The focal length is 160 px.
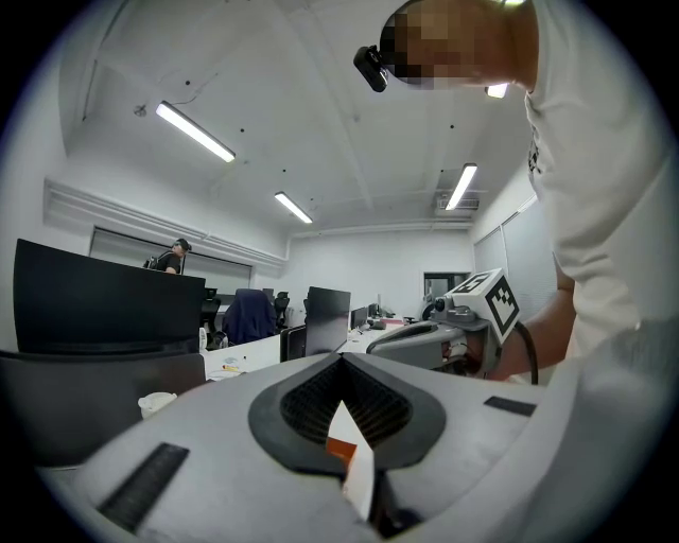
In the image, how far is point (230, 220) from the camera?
306.4 centimetres

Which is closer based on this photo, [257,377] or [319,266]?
[257,377]

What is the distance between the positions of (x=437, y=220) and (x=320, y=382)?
4.146 meters

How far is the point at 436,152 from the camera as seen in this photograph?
207.4cm

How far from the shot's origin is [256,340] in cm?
124.4

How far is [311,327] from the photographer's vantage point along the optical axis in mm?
601

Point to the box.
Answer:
(340,450)

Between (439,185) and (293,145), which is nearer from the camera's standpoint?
(293,145)

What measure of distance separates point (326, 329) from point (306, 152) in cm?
288.2

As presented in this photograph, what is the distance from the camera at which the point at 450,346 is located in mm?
137

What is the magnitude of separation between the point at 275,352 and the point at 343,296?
2.141 ft

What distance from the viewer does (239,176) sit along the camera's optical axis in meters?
2.641

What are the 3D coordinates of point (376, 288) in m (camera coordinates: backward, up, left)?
(-3.774, -0.415, -0.840)

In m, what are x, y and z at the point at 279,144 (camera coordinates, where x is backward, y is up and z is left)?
(-2.126, 2.096, 1.012)

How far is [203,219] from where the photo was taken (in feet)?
8.168

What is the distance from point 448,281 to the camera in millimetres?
3485

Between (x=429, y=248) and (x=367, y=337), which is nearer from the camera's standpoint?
(x=367, y=337)

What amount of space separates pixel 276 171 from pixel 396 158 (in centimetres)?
227.4
